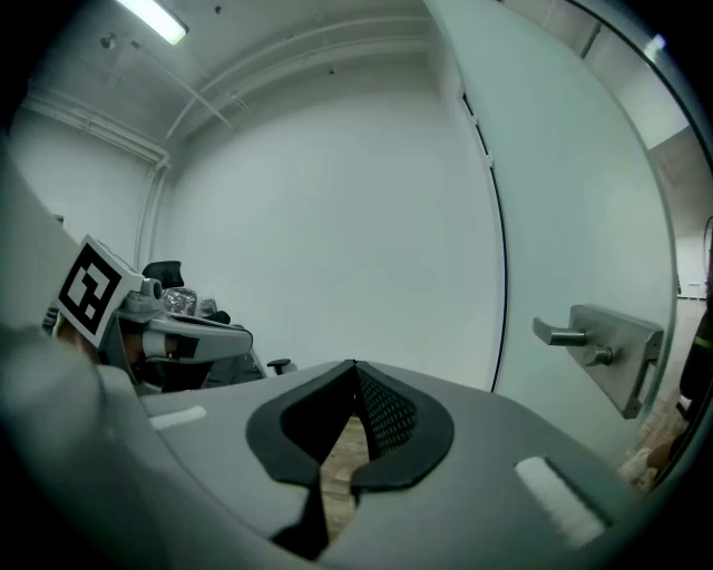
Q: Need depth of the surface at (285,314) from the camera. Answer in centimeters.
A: roughly 106.7 cm
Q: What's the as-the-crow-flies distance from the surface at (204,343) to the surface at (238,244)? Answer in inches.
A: roughly 53.6 in
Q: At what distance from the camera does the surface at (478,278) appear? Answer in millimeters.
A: roughly 792 mm
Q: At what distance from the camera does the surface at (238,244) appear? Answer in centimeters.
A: roughly 115.2 cm
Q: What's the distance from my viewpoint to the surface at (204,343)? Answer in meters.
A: roughly 0.112 m
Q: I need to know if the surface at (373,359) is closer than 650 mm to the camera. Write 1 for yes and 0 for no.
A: 0
